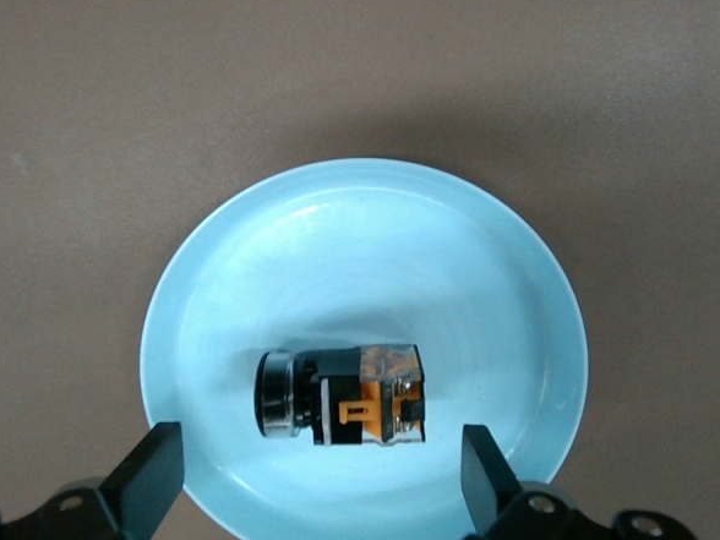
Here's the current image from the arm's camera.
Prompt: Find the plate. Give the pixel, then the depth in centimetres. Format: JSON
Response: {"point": [360, 240], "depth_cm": 19.5}

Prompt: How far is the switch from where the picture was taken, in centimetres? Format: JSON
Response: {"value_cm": 18.0}

